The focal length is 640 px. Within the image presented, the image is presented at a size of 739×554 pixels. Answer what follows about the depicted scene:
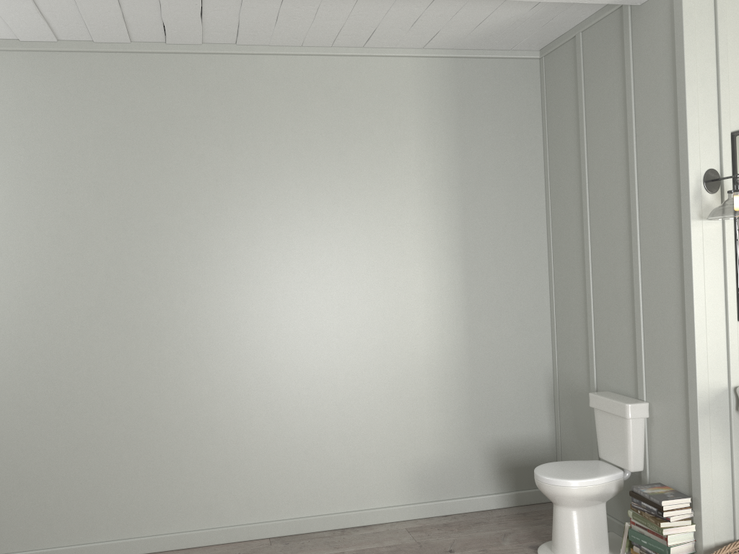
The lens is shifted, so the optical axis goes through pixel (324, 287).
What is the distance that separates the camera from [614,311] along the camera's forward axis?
3340mm

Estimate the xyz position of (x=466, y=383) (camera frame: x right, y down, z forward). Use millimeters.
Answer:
(854, 582, 3846)

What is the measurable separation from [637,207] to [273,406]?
217cm

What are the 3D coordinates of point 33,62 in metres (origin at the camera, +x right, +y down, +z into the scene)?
(-1.53, -1.18, 3.36)

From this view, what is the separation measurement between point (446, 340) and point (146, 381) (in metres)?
1.75

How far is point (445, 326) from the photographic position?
150 inches

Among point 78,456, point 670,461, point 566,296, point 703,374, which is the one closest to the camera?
point 703,374

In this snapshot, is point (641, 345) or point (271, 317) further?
point (271, 317)

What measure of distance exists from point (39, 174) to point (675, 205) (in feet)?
10.3

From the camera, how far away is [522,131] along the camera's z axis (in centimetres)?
389

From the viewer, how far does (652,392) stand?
10.1 ft

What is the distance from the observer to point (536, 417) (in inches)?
155

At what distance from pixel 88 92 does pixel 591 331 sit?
3.03 meters

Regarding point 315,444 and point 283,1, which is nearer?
point 283,1

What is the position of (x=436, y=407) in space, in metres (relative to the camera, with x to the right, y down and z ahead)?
(0.67, 0.72, 3.81)

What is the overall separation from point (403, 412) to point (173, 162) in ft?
6.38

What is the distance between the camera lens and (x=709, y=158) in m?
2.80

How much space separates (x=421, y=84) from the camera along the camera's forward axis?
3.77 metres

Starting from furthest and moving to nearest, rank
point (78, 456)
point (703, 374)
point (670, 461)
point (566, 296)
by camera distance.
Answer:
point (566, 296)
point (78, 456)
point (670, 461)
point (703, 374)

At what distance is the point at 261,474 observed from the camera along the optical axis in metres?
3.62

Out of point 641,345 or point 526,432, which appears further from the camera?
point 526,432

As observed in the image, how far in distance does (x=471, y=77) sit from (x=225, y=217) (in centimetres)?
170

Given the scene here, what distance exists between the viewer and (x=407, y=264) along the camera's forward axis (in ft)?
12.4
